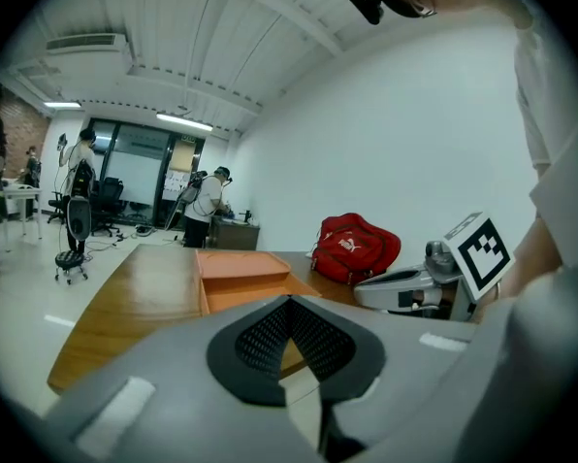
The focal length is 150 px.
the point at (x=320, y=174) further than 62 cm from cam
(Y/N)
Y
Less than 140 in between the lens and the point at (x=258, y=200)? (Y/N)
Y
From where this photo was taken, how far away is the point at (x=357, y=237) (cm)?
59.4 cm from the camera.
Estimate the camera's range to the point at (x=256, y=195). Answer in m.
The camera is 1.896 m from the point at (x=256, y=195).
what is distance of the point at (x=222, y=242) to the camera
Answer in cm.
Estimated at 147.5 cm.
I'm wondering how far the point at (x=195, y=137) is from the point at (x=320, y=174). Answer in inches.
Around 151.9 in.
